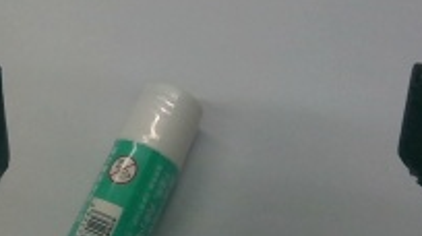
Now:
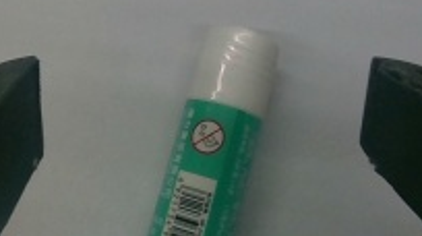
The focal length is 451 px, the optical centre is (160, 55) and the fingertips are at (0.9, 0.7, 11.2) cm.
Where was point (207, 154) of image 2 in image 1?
[119, 184]
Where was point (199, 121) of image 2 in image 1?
[119, 156]
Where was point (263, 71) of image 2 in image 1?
[185, 124]
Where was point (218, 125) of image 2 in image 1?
[133, 160]
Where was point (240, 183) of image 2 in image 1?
[147, 217]
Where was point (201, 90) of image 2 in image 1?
[128, 133]
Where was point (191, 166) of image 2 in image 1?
[104, 194]
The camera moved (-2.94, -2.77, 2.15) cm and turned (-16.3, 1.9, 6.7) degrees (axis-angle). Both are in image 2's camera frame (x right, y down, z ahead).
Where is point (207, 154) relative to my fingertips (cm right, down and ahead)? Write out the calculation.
Same point in image 1: (119, 184)
Lens distortion: small
Without the rotation = (119, 184) rotated by (16.3, -1.9, -6.7) degrees = (113, 57)
Shift in y = 57 − 154 = -97 px
Pixels from centre = 57 − 55 = 2 px
Depth = (focal length × move down − pixels from centre × move ahead) ÷ shift = (451 × (-2.77) − 2 × 2.15) ÷ (-97) = (-1249.27 − 4.3) ÷ (-97) = -1253.57 ÷ (-97) = 12.9 cm
Right of the camera = (x − centre x) × depth ÷ focal length = (207 − 160) × 12.9 ÷ 451 = 1.3 cm
Down from the camera = (y − centre y) × depth ÷ focal length = (154 − 55) × 12.9 ÷ 451 = 2.8 cm
From the fingertips = (right, down, depth) − fingertips = (1.3, 2.8, 12.9) − (0.9, 0.7, 11.2) = (0.4, 2.1, 1.7) cm
Is that point where the fingertips would close? no
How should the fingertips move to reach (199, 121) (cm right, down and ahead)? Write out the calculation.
Same point in image 1: (119, 156)
Lens distortion: small
Without the rotation = (119, 156) rotated by (16.3, -1.9, -6.7) degrees = (109, 31)
Shift in x = 109 − 199 = -90 px
Pixels from centre = 109 − 160 = -51 px
Depth = (focal length × move right − pixels from centre × move ahead) ÷ shift = (451 × (-2.94) − (-51) × 2.15) ÷ (-90) = (-1325.94 − (-109.65)) ÷ (-90) = -1216.29 ÷ (-90) = 13.5 cm
Right of the camera = (x − centre x) × depth ÷ focal length = (199 − 160) × 13.5 ÷ 451 = 1.2 cm
Down from the camera = (y − centre y) × depth ÷ focal length = (121 − 55) × 13.5 ÷ 451 = 2.0 cm
From the fingertips = (right, down, depth) − fingertips = (1.2, 2.0, 13.5) − (0.9, 0.7, 11.2) = (0.3, 1.3, 2.3) cm
Is that point where the fingertips would close? no
